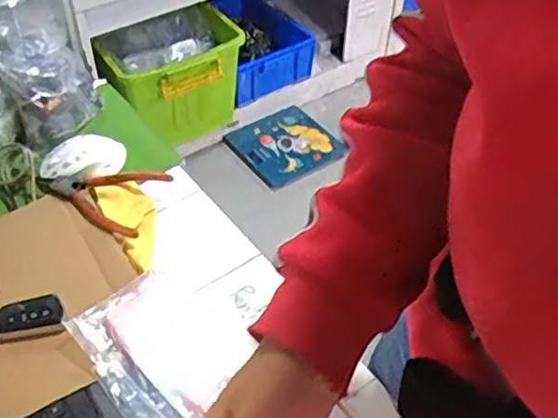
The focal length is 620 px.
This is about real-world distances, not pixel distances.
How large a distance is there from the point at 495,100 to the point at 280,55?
5.218 ft

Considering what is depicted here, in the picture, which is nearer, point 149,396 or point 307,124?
point 149,396

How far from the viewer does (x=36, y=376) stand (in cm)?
53.1

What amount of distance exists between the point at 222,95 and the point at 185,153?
19.4 centimetres

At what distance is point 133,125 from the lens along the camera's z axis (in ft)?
2.78

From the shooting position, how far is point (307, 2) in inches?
77.44

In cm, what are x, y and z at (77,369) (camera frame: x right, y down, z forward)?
(-17.7, 14.2, 53.7)

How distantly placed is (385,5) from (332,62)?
0.24m

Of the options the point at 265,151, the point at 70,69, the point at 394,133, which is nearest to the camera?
the point at 394,133

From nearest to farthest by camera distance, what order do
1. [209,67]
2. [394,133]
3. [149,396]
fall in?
[394,133], [149,396], [209,67]

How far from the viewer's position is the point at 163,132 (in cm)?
157.5

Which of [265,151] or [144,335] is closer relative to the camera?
[144,335]

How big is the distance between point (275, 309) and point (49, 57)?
53.1 centimetres

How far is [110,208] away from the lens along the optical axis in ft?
2.20

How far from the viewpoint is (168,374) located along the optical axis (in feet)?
1.74

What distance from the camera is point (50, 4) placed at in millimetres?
734

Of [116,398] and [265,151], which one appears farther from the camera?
[265,151]

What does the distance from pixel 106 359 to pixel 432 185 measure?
32.9cm

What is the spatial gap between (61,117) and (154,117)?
0.79m

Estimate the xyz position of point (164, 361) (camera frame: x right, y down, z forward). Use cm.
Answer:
(-10.1, 13.5, 54.4)

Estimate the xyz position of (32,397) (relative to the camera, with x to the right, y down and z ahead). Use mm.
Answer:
(-210, 160, 517)

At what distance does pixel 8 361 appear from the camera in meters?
0.54

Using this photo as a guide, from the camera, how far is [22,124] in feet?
2.39
